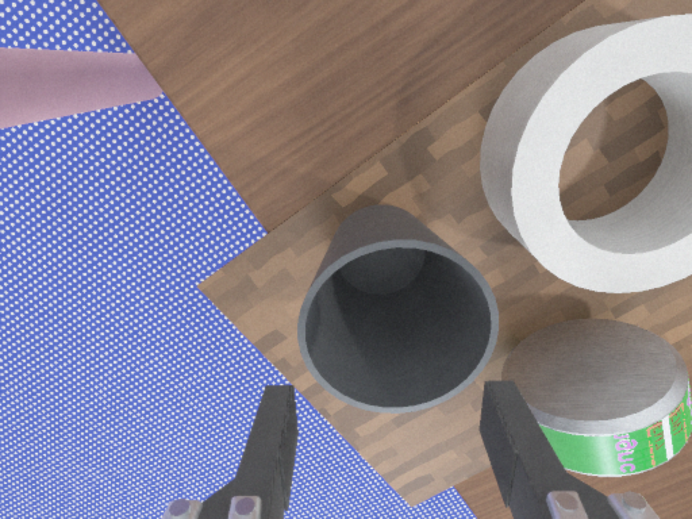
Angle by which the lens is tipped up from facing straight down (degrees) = 23
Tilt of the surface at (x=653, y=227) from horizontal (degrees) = 90
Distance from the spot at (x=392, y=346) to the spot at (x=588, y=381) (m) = 0.097
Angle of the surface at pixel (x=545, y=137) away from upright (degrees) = 90
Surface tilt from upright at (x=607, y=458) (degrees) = 72
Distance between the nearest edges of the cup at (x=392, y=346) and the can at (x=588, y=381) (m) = 0.054
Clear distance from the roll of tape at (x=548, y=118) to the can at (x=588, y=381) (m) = 0.035
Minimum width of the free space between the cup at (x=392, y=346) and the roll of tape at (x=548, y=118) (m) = 0.029
